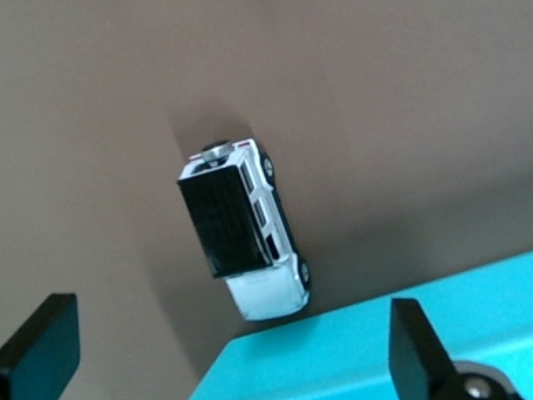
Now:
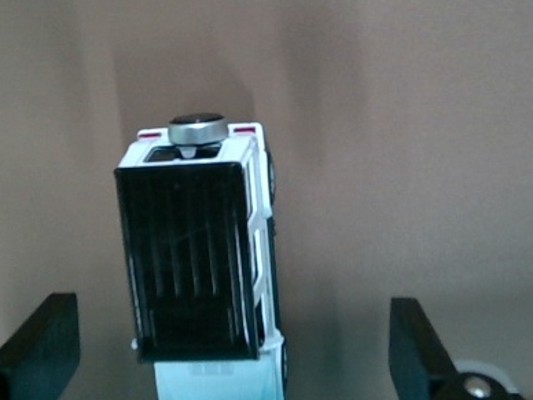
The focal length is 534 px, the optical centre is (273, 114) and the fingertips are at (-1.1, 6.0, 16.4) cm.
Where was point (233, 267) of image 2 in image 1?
[246, 219]
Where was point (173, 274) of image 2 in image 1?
[218, 228]
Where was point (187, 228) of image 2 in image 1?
[218, 204]
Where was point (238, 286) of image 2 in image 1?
[251, 229]
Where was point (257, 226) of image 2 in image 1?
[259, 195]
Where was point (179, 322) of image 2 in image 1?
[227, 253]
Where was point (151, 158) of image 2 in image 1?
[195, 171]
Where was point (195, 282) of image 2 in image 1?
[230, 230]
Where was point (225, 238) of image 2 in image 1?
[238, 205]
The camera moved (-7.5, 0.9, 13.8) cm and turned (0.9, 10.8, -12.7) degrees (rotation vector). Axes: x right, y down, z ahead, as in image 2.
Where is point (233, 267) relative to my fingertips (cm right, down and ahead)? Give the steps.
Same point in image 1: (246, 219)
Lens distortion: small
Without the rotation = (246, 219) rotated by (-0.9, -10.8, 12.7) degrees = (119, 211)
Disparity in x = 119 - 233 = -114 px
Pixels from centre = 119 - 273 = -154 px
Depth = (focal length * move right - pixels from centre * move ahead) / disparity = (534 * (-7.5) - (-154) * 13.8) / (-114) = (-4005 - (-2125.2)) / (-114) = -1879.8 / (-114) = 16.5 cm
Right of the camera = (x - centre x) * depth / focal length = (233 - 273) * 16.5 / 534 = -1.2 cm
Down from the camera = (y - centre y) * depth / focal length = (267 - 114) * 16.5 / 534 = 4.7 cm
From the fingertips = (right, down, depth) - fingertips = (-1.2, 4.7, 16.5) - (-1.1, 6.0, 16.4) = (-0.1, -1.3, 0.1) cm
Between the fingers? maybe
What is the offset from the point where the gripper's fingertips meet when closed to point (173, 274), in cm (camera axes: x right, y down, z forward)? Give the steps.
Same point in image 1: (218, 228)
Lens distortion: small
Without the rotation = (218, 228) rotated by (-0.9, -10.8, 12.7) degrees = (87, 215)
Disparity in x = 87 - 173 = -86 px
Pixels from centre = 87 - 273 = -186 px
Depth = (focal length * move right - pixels from centre * move ahead) / disparity = (534 * (-7.5) - (-186) * 13.8) / (-86) = (-4005 - (-2566.8)) / (-86) = -1438.2 / (-86) = 16.7 cm
Right of the camera = (x - centre x) * depth / focal length = (173 - 273) * 16.7 / 534 = -3.1 cm
Down from the camera = (y - centre y) * depth / focal length = (274 - 114) * 16.7 / 534 = 5.0 cm
From the fingertips = (right, down, depth) - fingertips = (-3.1, 5.0, 16.7) - (-1.1, 6.0, 16.4) = (-2.0, -1.0, 0.3) cm
Between the fingers? maybe
